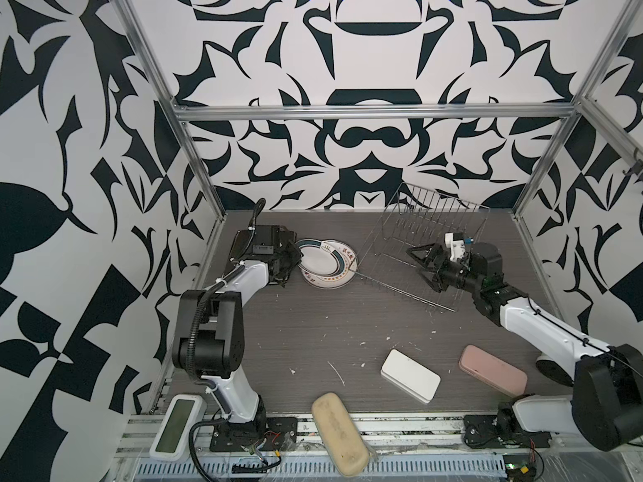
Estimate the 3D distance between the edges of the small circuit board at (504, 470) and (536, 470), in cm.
6.7
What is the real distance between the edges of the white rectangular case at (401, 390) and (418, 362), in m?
0.080
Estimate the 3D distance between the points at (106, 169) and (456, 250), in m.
0.854
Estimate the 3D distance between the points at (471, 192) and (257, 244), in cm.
85.4
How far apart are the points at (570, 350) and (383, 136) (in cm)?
79.8
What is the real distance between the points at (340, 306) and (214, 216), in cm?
66.9
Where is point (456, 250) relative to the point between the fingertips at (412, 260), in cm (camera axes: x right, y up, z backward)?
10.4, 2.6, 4.0
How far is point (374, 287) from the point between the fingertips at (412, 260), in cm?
20.1
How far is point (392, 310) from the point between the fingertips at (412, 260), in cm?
21.8
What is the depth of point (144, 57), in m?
0.824
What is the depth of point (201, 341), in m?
0.487
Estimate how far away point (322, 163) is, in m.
1.134
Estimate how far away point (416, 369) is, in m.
0.814
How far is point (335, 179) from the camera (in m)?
1.186
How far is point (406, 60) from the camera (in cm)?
86.8
